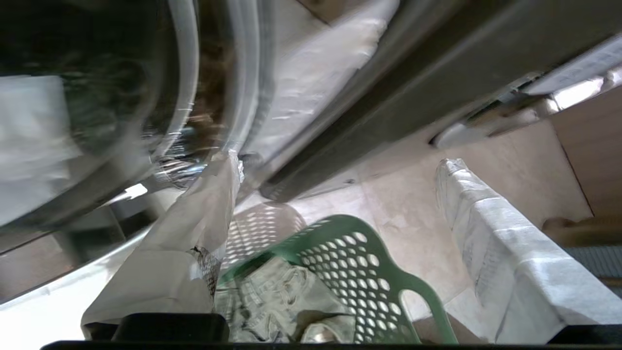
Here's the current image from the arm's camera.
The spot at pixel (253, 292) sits 59.1 centimeters from the camera.
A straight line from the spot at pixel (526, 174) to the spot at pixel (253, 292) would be 113.9 centimeters long.
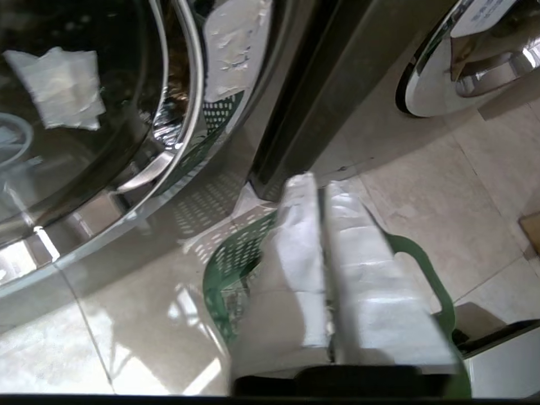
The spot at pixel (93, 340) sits 69.9 centimeters from the camera.
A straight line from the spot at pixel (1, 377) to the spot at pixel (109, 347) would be 17.6 centimeters long.
